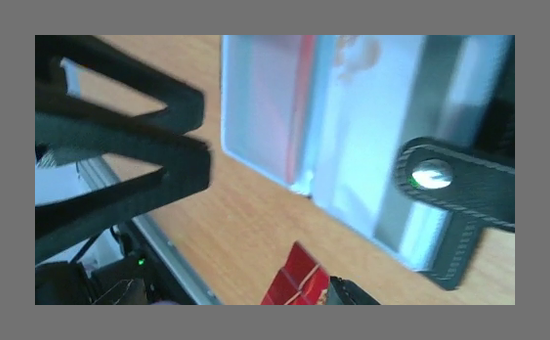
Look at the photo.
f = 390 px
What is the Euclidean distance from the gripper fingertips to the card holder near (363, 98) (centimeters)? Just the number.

9.2

